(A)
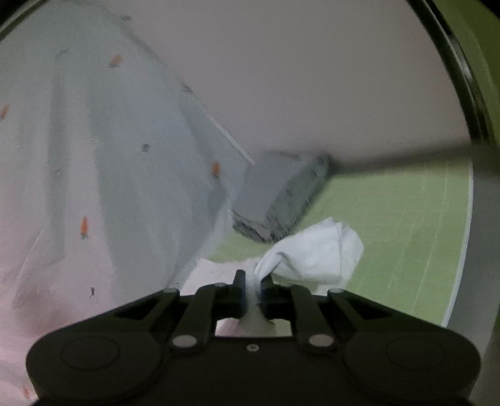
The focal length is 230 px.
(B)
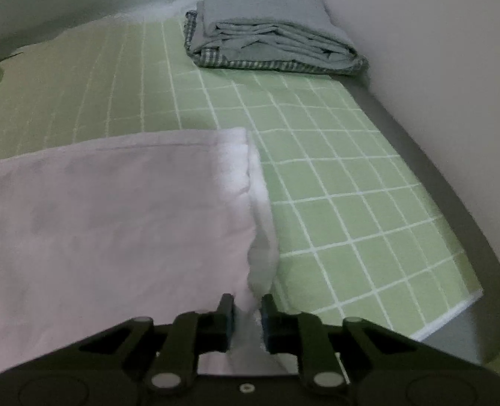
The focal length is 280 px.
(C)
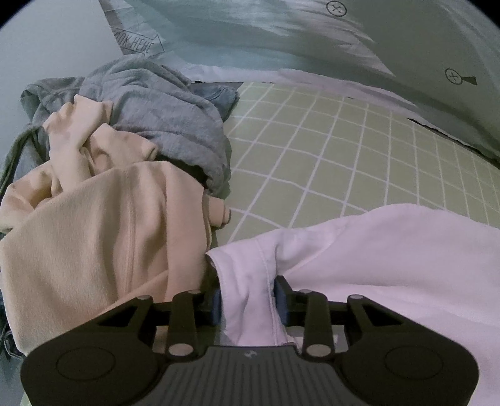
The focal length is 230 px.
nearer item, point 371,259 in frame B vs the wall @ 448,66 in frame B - point 371,259 in frame B
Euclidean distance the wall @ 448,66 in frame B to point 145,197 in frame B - 36.7 cm
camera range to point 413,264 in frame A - 26.6 cm
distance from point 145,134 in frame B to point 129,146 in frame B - 2.0 cm
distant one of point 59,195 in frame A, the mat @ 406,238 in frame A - point 59,195 in frame A
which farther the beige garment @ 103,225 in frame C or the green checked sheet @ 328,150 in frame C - the green checked sheet
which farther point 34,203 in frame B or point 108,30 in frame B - point 108,30 in frame B
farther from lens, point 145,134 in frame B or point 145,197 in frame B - point 145,134 in frame B
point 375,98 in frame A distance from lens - 33.7 cm
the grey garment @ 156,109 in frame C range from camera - 19.5 cm
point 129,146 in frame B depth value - 21.4 cm
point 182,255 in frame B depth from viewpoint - 16.2 cm
